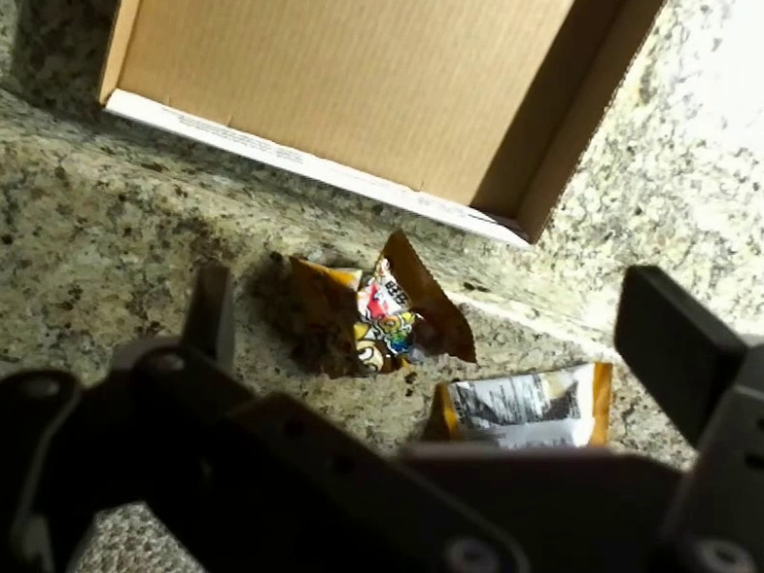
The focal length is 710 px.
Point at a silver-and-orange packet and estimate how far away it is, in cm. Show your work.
Location: (526, 403)
Endpoints: (433, 408), (611, 404)
Size in pixels = sqrt((611 - 433)^2 + (408 - 404)^2) = 178 px
Actual size ≈ 11.6 cm
Distance = focal length * actual size / size in pixels = 710 * 11.6 / 178 = 46.3 cm
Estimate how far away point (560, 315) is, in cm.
49.3
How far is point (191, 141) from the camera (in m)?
0.512
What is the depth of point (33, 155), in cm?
39.2
